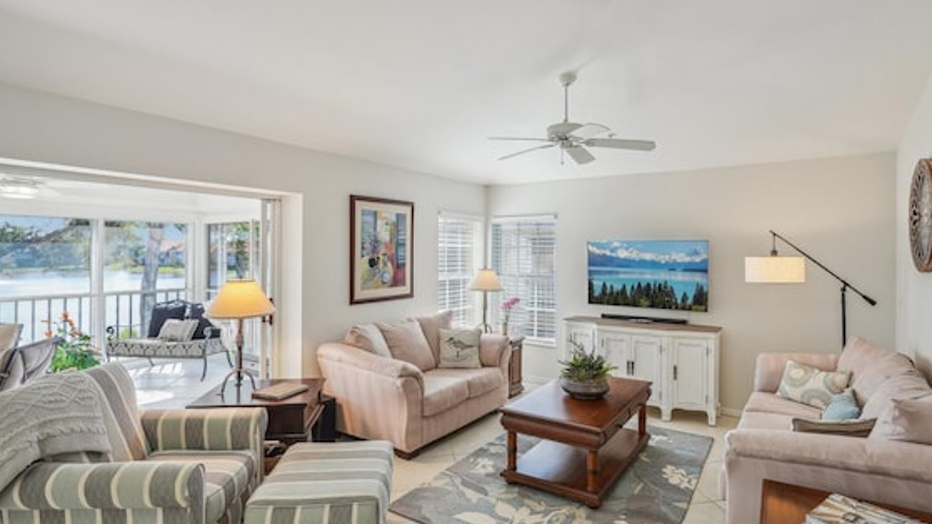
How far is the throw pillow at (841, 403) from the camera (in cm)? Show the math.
Edges: (822, 410), (861, 410)
Physical size ≈ 23.1 cm
Apparent size = 861 − 822 = 39 px
Focal length ≈ 470 px
Distance from the camera = focal length × physical size / apparent size = 470 × 23.1 / 39 = 278.4 cm
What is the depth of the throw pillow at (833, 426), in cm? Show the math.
Edges: (791, 427), (873, 427)
Physical size ≈ 38.3 cm
Apparent size = 873 − 791 = 82 px
Distance from the camera = focal length × physical size / apparent size = 470 × 38.3 / 82 = 219.5 cm
